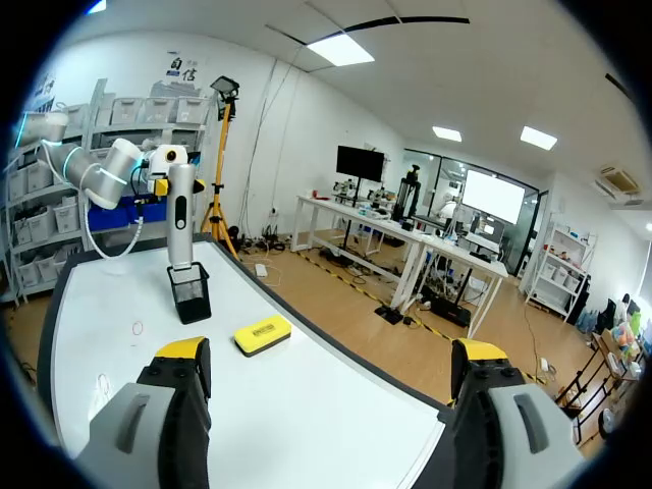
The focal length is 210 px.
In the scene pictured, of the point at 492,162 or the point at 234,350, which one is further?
the point at 492,162

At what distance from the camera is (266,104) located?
225.0 cm

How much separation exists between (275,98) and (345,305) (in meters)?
2.711

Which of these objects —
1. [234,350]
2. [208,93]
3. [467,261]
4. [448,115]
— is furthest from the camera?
[448,115]

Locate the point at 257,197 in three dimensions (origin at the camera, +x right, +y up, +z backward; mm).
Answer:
(-1003, 708, -2738)

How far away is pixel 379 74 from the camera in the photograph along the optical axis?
219.6 cm

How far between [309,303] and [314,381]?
1.561m

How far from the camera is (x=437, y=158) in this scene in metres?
4.919

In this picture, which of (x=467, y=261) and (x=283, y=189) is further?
(x=283, y=189)

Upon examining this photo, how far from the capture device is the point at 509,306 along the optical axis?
2349mm

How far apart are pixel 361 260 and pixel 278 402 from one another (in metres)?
2.365

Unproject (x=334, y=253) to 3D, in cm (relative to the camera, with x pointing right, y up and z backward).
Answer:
(4.8, -5.4, -299.3)

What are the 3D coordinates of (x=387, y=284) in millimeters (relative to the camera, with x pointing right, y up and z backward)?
(660, -415, -2434)

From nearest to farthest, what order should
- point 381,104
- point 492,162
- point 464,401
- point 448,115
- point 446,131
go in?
point 464,401 → point 448,115 → point 381,104 → point 446,131 → point 492,162

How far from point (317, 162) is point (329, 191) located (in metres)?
0.632

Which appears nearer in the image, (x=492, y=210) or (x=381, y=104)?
(x=492, y=210)

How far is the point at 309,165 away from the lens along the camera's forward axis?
3.225 m

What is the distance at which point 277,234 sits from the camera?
3260 mm

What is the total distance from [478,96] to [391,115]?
2219 millimetres

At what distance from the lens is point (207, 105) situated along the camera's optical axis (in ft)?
4.110

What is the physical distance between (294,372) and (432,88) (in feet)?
11.072

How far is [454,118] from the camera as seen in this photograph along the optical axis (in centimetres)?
282.7

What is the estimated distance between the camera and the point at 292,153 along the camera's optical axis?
2900 mm
